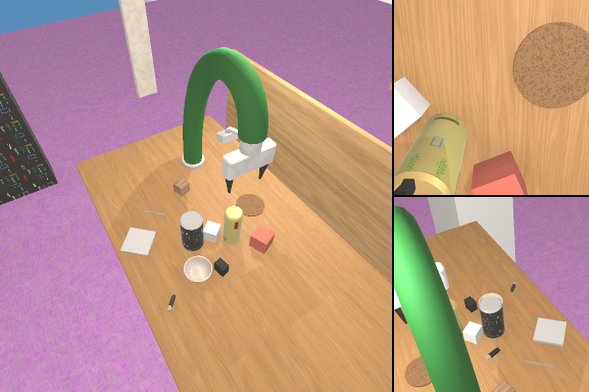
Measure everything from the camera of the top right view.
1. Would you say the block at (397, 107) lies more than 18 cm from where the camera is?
Yes.
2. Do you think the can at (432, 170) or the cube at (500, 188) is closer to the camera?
The can.
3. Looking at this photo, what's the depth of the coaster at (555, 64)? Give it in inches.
10.9 in.
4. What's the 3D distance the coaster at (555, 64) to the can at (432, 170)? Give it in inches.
7.0 in.
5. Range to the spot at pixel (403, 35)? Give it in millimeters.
270 mm.
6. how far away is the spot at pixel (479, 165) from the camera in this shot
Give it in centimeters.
30.8 cm.
